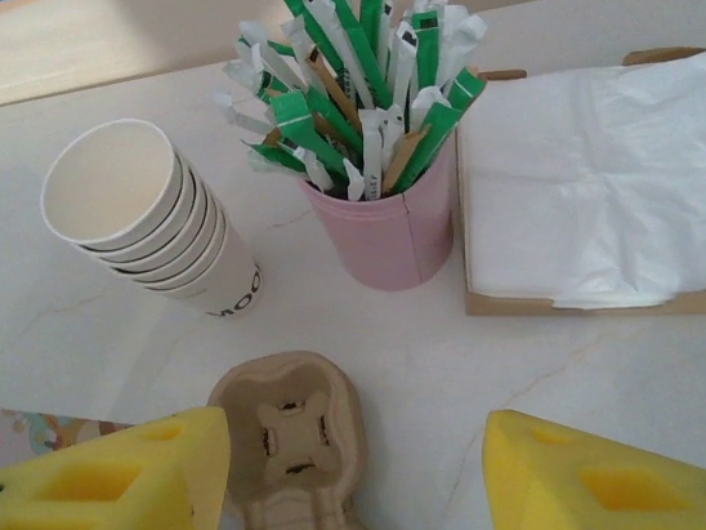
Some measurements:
Camera distance of the pink stick holder located at column 378, row 232?
a. 77 mm
b. 336 mm
c. 160 mm
d. 702 mm
Answer:
b.
Give the depth of the napkin tray located at column 597, row 181 relative to the camera.
a. 146 mm
b. 240 mm
c. 395 mm
Answer:
c.
Judge whether the spot at column 130, row 179 lies more than 700 mm away from the camera.
a. No
b. Yes
Answer:
a.
camera distance: the spot at column 92, row 183 less than the spot at column 559, row 173?
a. No
b. Yes
Answer:
b.
Which of these is closer to the viewer: the spot at column 17, row 353 or the spot at column 677, row 350?
a. the spot at column 17, row 353
b. the spot at column 677, row 350
Answer:
b.
Estimate the camera's range to the spot at column 684, row 35.
a. 483 mm
b. 1607 mm
c. 265 mm
d. 881 mm
Answer:
a.
Taking 300 mm as the threshold, is the spot at column 84, row 337 beyond it from the camera?
a. Yes
b. No
Answer:
a.
